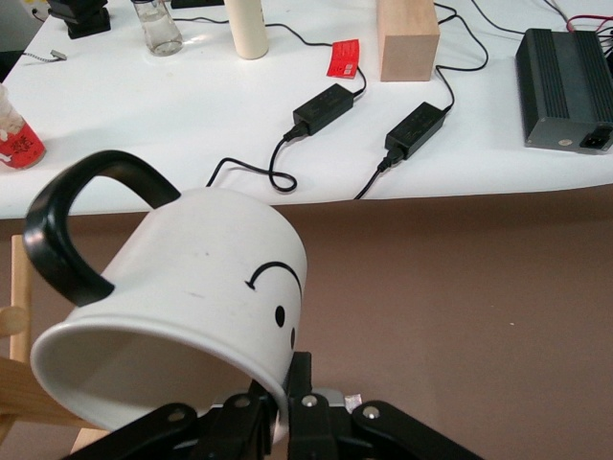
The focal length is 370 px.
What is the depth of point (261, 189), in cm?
58.1
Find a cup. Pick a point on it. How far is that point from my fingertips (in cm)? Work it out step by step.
Where the fingertips would meet: at (286, 374), depth: about 16.4 cm
Cup: at (194, 320), depth: about 11.4 cm
Ahead = object depth - fingertip depth = 11.4 - 16.4 = -5.0 cm
Right of the fingertips: about -2.5 cm
Down from the fingertips: about -3.6 cm
Straight-line distance = sqrt(ahead^2 + right^2 + down^2) = sqrt((-5.0)^2 + (-2.5)^2 + (-3.6)^2) = 6.6 cm
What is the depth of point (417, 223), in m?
0.522
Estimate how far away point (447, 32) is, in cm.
78.0
